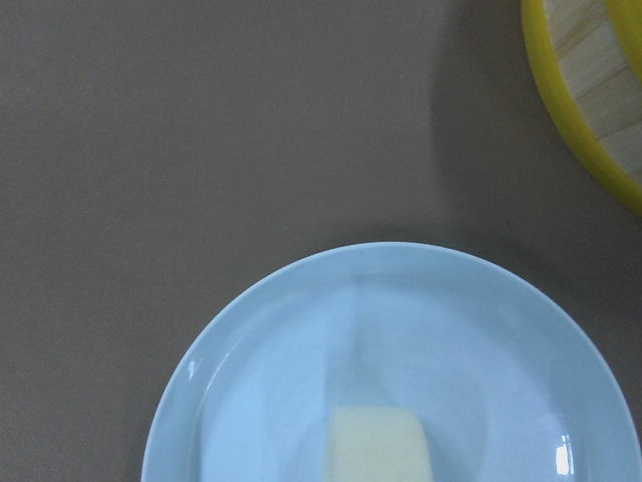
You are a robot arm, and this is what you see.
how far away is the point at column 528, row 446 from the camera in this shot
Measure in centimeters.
18.5 centimeters
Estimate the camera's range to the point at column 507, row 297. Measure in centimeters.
18.0 centimeters
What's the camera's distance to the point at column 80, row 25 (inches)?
7.9 inches
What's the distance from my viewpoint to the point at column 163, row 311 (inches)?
7.6 inches
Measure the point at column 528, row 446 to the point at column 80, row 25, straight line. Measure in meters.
0.255 meters
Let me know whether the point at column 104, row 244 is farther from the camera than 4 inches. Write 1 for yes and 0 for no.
1
